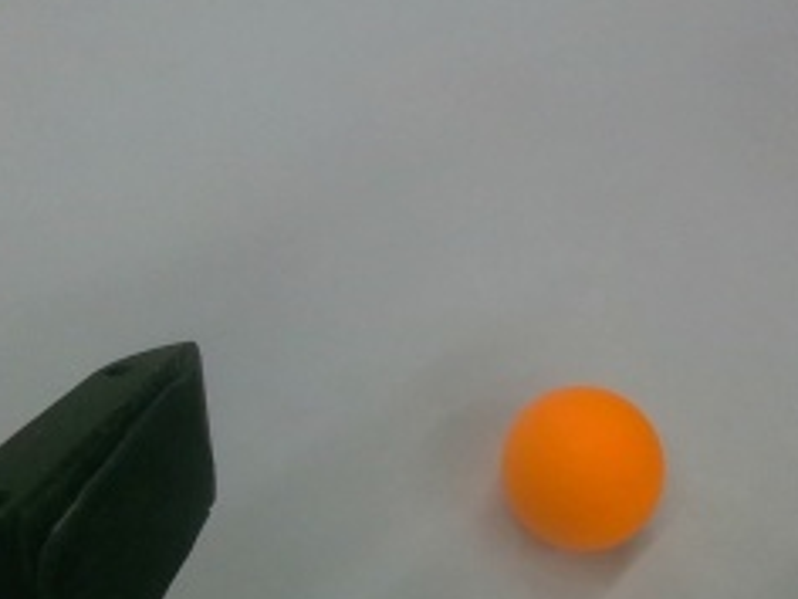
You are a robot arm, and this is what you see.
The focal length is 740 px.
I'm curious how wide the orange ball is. 3.8 centimeters
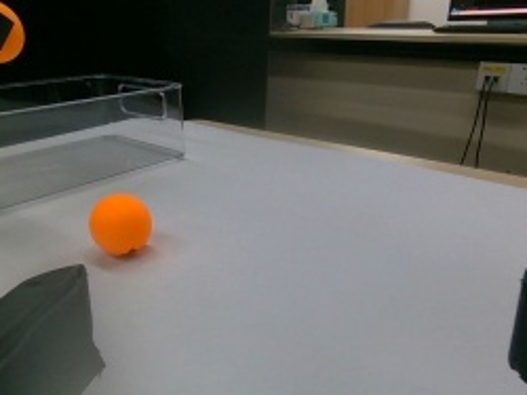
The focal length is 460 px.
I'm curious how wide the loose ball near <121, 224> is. 3.9 centimeters
